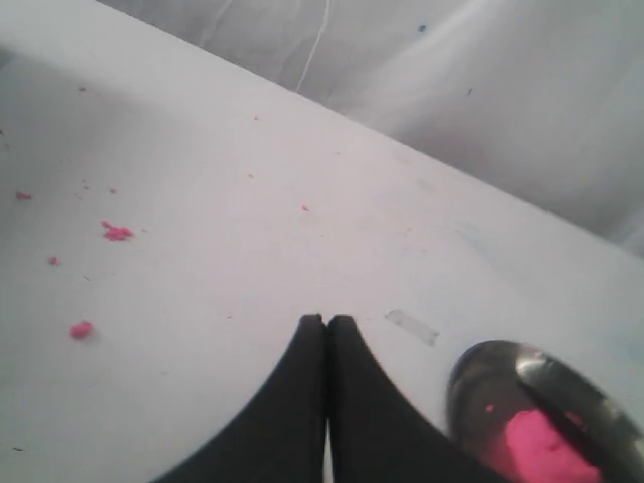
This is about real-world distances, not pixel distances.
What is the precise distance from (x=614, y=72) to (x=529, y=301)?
40.6 cm

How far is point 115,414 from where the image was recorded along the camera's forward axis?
0.255 metres

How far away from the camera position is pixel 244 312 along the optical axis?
1.142ft

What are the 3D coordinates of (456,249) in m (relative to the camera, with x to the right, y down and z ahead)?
(0.161, 0.035, 0.589)

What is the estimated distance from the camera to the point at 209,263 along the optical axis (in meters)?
0.368

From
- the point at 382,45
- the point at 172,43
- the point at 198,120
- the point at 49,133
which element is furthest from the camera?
the point at 382,45

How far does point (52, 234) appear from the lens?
32.1 cm

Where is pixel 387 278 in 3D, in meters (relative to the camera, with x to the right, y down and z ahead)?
(0.063, 0.056, 0.469)

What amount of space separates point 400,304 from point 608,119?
1.833 ft

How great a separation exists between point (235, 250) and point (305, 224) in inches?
3.74

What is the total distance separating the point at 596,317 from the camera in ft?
2.089

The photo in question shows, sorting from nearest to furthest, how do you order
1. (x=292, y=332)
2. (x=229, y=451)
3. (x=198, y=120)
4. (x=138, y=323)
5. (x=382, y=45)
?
(x=229, y=451), (x=138, y=323), (x=292, y=332), (x=198, y=120), (x=382, y=45)

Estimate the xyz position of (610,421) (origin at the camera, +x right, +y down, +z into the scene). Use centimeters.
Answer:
(26.5, 18.5, 45.8)

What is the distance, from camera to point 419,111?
2.587ft

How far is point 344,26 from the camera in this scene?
0.724 metres

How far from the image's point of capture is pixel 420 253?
1.762 feet

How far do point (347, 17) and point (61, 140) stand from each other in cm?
46.4

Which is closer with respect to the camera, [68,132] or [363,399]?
[363,399]

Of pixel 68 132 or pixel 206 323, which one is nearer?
pixel 206 323

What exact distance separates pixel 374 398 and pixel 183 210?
1.127 ft

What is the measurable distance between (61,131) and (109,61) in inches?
6.48

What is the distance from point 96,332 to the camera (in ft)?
0.930

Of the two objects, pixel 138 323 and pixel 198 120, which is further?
pixel 198 120
